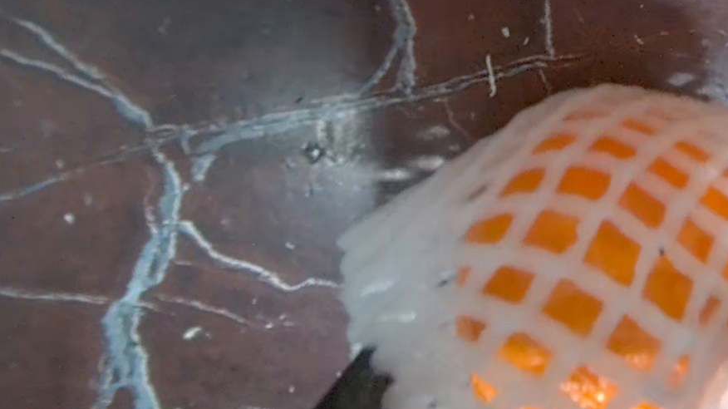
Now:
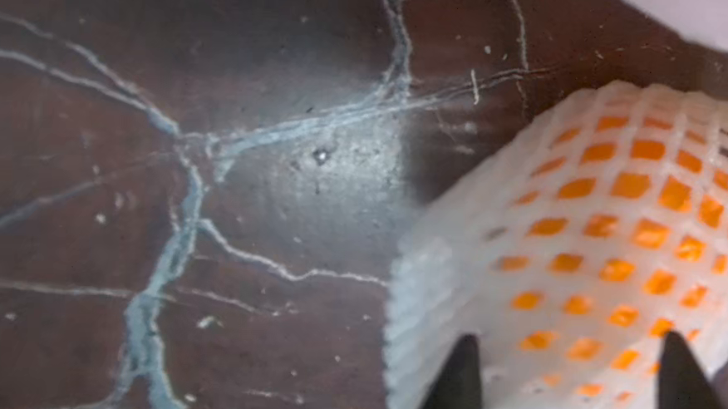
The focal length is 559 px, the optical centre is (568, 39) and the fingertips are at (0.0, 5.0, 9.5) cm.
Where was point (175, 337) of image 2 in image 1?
[159, 348]
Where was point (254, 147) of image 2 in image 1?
[237, 141]
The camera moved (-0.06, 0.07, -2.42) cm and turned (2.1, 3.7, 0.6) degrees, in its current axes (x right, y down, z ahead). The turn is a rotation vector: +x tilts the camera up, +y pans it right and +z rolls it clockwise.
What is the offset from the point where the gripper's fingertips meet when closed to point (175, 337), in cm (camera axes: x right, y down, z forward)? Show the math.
In image 1: (159, 348)
Lens distortion: small
Corrected for the turn = (159, 348) rotated by (-2.1, -3.7, -0.6) degrees = (94, 397)
Shift in x = 94 - 175 = -81 px
Pixels from centre = 94 - 568 = -474 px
Depth = (focal length * move right - pixels from centre * move ahead) / shift = (559 * (-0.06) - (-474) * (-2.42)) / (-81) = (-33.54 - 1147.08) / (-81) = -1180.62 / (-81) = 14.6 cm
Right of the camera ~ -10.3 cm
Down from the camera ~ 7.3 cm
Offset = (right, down, depth) - fingertips = (-10.3, 7.3, 14.6) - (0.0, 5.0, 9.5) = (-10.3, 2.3, 5.1) cm
Between the fingers? no
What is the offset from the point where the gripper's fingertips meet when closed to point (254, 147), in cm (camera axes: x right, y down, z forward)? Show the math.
In image 1: (237, 141)
Lens distortion: small
Corrected for the turn = (237, 141) rotated by (-2.1, -3.7, -0.6) degrees = (185, 171)
Shift in x = 185 - 254 = -69 px
Pixels from centre = 185 - 568 = -383 px
Depth = (focal length * move right - pixels from centre * move ahead) / shift = (559 * (-0.06) - (-383) * (-2.42)) / (-69) = (-33.54 - 926.86) / (-69) = -960.4 / (-69) = 13.9 cm
Right of the camera ~ -7.8 cm
Down from the camera ~ 2.5 cm
Offset = (right, down, depth) - fingertips = (-7.8, 2.5, 13.9) - (0.0, 5.0, 9.5) = (-7.8, -2.5, 4.4) cm
Between the fingers? no
